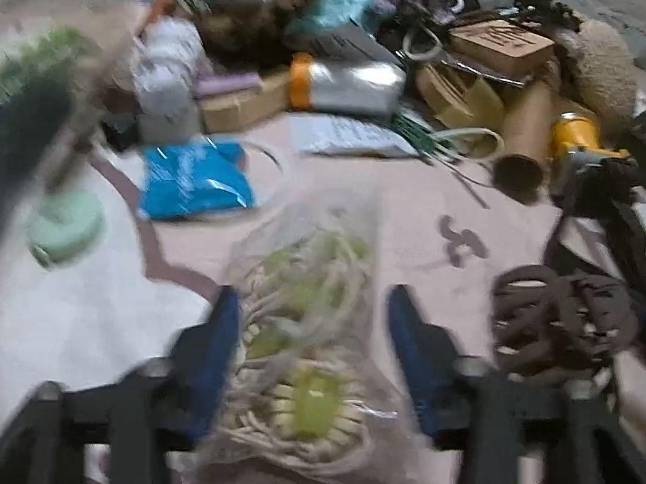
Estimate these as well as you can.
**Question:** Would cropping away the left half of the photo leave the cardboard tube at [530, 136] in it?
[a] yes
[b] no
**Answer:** [a] yes

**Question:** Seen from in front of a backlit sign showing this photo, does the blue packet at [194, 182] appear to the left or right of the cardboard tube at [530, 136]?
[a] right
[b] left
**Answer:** [b] left

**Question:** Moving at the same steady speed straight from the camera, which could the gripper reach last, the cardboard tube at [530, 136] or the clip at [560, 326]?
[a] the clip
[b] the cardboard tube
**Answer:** [b] the cardboard tube

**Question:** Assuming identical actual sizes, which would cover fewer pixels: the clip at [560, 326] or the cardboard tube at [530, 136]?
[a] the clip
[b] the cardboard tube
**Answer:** [b] the cardboard tube

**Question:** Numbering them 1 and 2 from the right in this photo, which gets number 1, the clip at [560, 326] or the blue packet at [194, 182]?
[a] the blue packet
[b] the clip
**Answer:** [b] the clip

